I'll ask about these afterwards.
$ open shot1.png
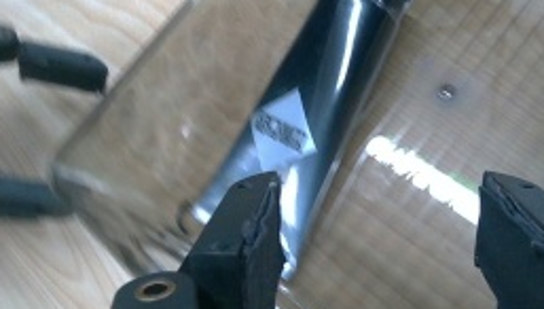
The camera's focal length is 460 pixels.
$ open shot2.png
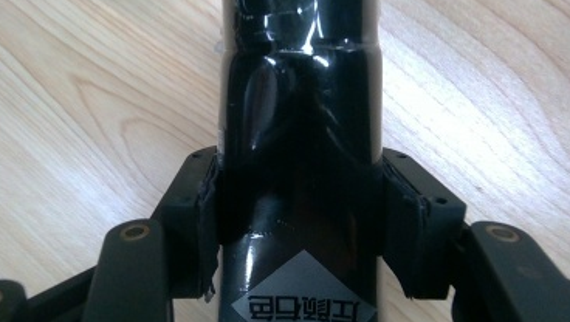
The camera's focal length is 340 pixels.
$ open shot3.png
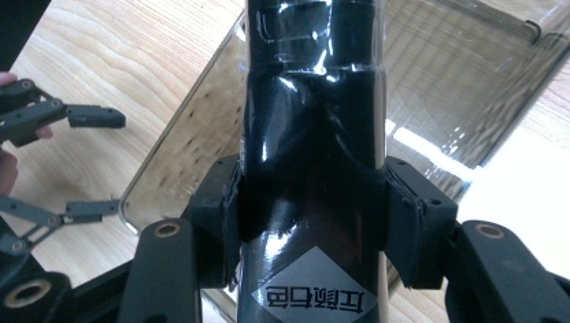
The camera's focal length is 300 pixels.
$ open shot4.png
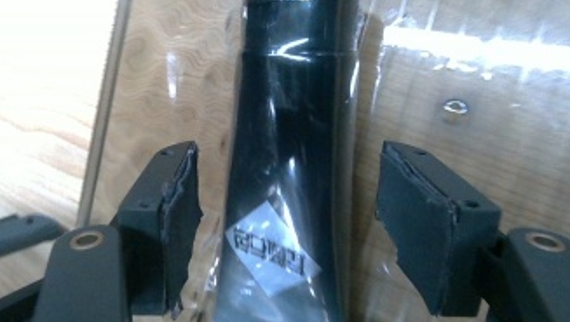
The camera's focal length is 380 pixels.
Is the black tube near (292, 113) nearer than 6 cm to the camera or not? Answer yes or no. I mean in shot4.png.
No
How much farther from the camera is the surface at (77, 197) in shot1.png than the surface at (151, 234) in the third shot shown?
21.2 cm
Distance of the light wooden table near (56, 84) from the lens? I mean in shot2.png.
14.1 cm
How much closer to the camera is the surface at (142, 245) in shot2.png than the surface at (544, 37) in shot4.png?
5.7 cm
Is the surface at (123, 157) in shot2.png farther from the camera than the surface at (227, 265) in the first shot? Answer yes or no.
Yes
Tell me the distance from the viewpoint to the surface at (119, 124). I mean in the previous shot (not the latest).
24.6 cm
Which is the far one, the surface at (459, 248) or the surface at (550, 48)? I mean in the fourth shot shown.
The surface at (550, 48)
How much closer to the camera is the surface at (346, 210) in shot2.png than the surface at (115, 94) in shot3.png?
21.9 cm
